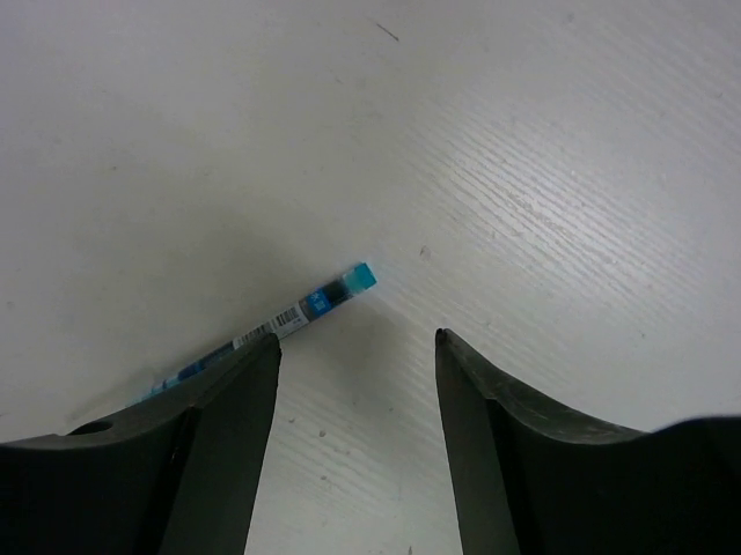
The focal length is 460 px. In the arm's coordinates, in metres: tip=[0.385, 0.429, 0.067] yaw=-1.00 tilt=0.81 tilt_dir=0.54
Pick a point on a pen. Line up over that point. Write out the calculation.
Pen: at (303, 310)
Where the gripper would land: (357, 324)
Gap right in the picture ≈ -0.020 m
Gap up in the picture ≈ 0.007 m
Picture right, in the arm's axes = (cos(yaw), sin(yaw)) = (cos(-1.00), sin(-1.00)) = (0.540, -0.841)
Picture up, in the arm's axes = (-sin(yaw), cos(yaw)) = (0.841, 0.540)
Move = gap right * picture right + gap up * picture up = -0.020 * (0.540, -0.841) + 0.007 * (0.841, 0.540) = (-0.005, 0.021) m
Target = tip + move = (0.385, 0.429) + (-0.005, 0.021) = (0.380, 0.450) m
Length of the move = sqrt((-0.005)^2 + 0.021^2) = 0.022 m
Lined up before moving (within 0.02 m)? 0.022 >= 0.02, so no
